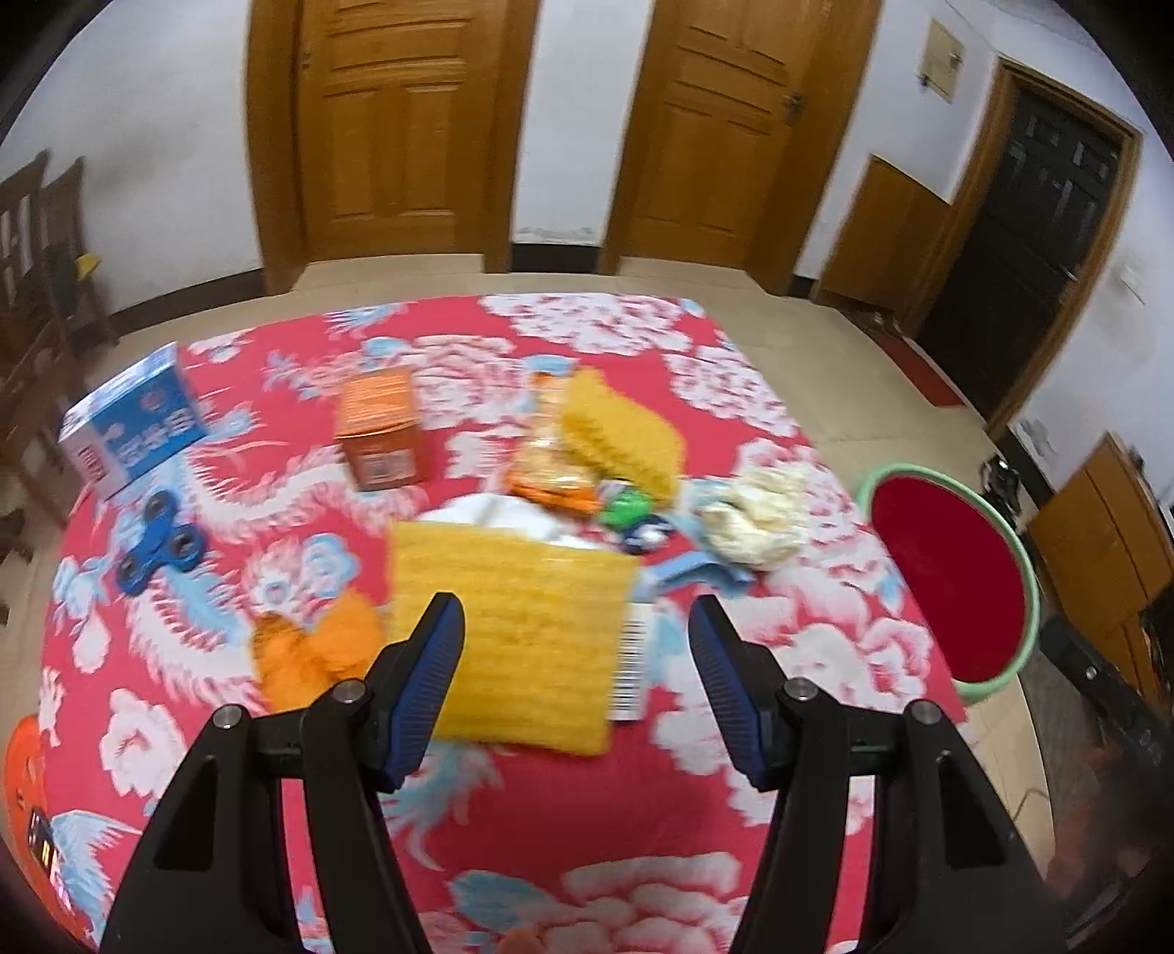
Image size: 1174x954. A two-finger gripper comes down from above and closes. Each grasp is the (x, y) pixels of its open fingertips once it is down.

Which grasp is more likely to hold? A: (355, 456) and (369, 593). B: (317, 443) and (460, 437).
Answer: B

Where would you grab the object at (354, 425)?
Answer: [[332, 451], [440, 429]]

